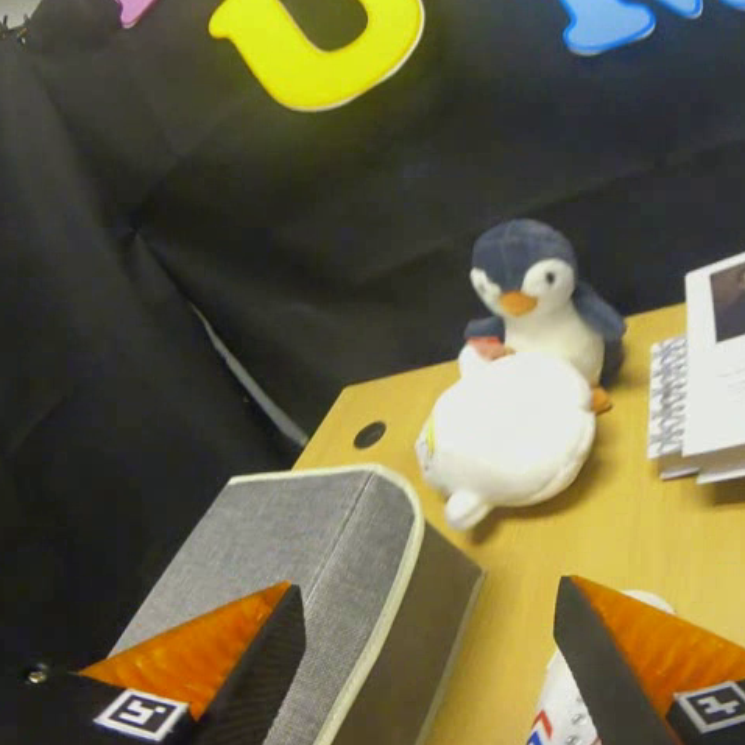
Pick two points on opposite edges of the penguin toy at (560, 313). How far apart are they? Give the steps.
Physical size ~ 15.8 cm
Edges: (472, 285), (621, 334)
Apparent size = sqrt((621 - 472)**2 + (334 - 285)**2) = 157 px
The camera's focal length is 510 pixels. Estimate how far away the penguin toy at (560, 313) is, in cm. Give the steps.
Distance from the camera = focal length * physical size / apparent size = 510 * 15.8 / 157 = 51.3 cm
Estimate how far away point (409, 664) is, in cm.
32.0
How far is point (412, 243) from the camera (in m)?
0.751
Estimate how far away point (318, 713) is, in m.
0.223
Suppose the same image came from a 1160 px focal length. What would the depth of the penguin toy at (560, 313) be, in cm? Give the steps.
Distance from the camera = focal length * physical size / apparent size = 1160 * 15.8 / 157 = 116.7 cm
